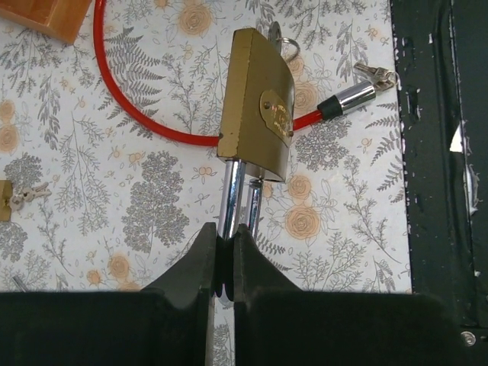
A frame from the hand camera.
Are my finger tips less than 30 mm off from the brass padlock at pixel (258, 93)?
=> no
